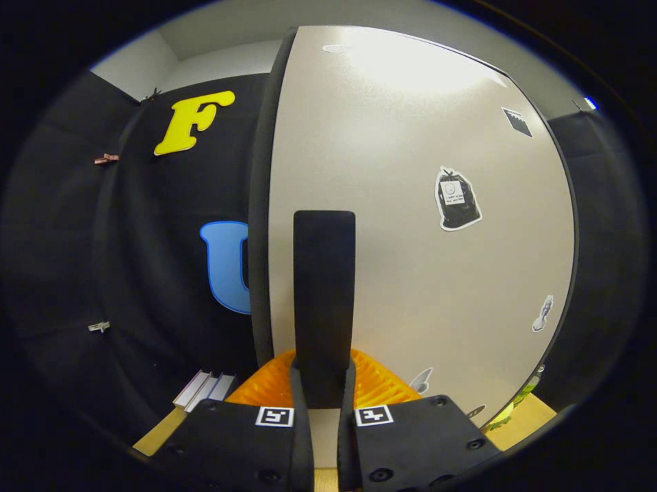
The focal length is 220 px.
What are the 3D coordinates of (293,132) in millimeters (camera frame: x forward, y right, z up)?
(142, -24, 95)

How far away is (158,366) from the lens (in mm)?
500

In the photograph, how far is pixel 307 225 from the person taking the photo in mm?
99

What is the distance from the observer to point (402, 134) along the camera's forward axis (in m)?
0.14

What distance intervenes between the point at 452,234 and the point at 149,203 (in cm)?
77.5

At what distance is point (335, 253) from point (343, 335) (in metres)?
0.05

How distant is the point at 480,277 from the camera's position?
14.7 centimetres

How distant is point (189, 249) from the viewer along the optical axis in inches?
22.04

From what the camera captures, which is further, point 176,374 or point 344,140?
point 176,374

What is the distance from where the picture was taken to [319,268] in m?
0.10

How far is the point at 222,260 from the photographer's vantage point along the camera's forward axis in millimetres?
573

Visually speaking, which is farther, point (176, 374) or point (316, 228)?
point (176, 374)

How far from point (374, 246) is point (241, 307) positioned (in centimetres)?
54.1

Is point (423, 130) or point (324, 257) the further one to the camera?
point (423, 130)

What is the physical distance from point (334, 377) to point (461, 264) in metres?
0.12

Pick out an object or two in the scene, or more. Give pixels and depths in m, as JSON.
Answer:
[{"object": "black vertical handle", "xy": [324, 287], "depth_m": 0.101}, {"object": "shoe cabinet door", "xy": [416, 205], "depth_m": 0.145}]

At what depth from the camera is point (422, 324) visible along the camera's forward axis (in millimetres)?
146

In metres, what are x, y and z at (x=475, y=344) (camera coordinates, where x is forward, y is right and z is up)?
(0.148, 0.131, -0.098)
